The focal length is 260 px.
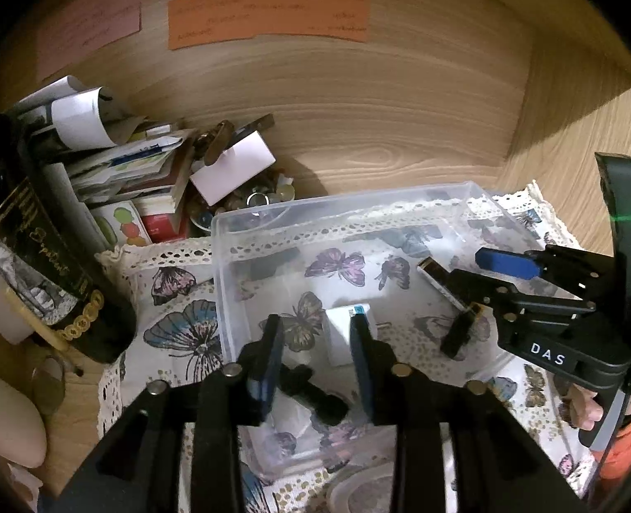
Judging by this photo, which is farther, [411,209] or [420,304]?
[411,209]

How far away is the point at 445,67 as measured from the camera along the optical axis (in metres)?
0.23

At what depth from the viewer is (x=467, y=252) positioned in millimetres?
259

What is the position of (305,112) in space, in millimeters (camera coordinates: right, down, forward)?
(-11, -159, 249)

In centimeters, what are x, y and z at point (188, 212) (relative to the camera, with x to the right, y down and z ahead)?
(-11.5, -4.0, 20.8)

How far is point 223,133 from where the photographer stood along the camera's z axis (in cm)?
18.5

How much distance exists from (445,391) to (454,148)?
0.38 metres

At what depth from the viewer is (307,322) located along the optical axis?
19.4 centimetres

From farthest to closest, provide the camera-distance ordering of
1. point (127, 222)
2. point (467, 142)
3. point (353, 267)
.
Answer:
1. point (467, 142)
2. point (353, 267)
3. point (127, 222)

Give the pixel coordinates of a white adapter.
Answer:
[342,334]

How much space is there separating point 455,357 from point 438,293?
0.07 meters

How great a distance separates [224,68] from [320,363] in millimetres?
279

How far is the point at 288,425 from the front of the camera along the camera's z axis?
13.7cm

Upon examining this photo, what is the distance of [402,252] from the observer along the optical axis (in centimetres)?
25.2

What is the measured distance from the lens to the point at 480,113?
0.28 metres

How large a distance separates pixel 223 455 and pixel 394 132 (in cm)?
34.5

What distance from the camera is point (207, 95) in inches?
8.03

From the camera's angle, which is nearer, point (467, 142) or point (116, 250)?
point (116, 250)
